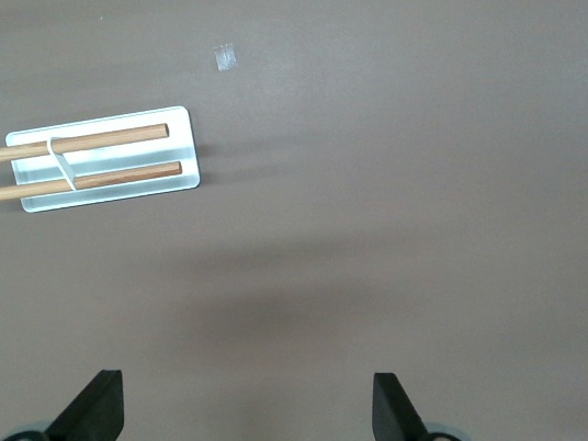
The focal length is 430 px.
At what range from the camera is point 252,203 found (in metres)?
0.56

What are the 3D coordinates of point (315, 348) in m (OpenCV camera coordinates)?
(0.030, 0.180, 0.600)

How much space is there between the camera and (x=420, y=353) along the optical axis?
23.91 inches

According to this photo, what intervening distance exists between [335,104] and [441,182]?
174mm

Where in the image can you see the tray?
(103, 192)

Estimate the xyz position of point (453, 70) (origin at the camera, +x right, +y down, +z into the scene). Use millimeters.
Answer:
(203, -191, 546)

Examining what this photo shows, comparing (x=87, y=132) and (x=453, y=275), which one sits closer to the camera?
(x=87, y=132)

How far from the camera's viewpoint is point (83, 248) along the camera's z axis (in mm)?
563

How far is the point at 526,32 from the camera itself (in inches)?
21.35

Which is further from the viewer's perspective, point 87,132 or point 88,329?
point 88,329

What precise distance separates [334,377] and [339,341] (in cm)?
5.6

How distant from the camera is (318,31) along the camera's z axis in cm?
53.1

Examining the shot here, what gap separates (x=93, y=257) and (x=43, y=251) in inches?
2.73

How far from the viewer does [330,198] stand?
566 mm

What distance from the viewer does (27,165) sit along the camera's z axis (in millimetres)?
534

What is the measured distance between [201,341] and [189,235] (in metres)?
0.15

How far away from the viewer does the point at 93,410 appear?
124 millimetres
